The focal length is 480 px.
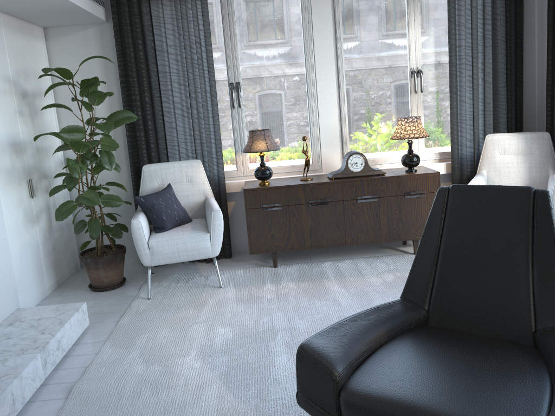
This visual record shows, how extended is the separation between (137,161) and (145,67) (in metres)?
0.71

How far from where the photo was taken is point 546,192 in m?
1.59

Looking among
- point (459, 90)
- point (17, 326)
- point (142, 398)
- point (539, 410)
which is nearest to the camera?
point (539, 410)

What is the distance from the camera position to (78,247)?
390cm

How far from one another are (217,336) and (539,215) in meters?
1.64

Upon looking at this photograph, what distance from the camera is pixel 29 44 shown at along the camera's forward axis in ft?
11.1

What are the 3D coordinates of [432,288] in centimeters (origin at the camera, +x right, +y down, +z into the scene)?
(56, 36, 172)

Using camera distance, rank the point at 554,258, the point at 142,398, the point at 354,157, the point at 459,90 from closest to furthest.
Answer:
the point at 554,258, the point at 142,398, the point at 354,157, the point at 459,90

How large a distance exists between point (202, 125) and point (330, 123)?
3.30 ft

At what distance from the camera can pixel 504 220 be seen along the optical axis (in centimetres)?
163

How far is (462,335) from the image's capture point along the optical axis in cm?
162

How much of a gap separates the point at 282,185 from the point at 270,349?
133cm

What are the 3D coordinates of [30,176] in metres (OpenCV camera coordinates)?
(-1.66, -0.08, 3.22)

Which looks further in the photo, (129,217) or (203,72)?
(129,217)

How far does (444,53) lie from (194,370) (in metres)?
2.99

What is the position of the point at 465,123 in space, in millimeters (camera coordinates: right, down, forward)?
(1453, -506, 3705)

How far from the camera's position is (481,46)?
365cm

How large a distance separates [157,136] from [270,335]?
1.90 metres

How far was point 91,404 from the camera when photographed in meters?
1.99

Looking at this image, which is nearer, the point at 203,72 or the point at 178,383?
the point at 178,383

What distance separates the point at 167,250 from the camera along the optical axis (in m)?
3.08

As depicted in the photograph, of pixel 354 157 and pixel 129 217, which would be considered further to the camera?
pixel 129 217

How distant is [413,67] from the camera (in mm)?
3748
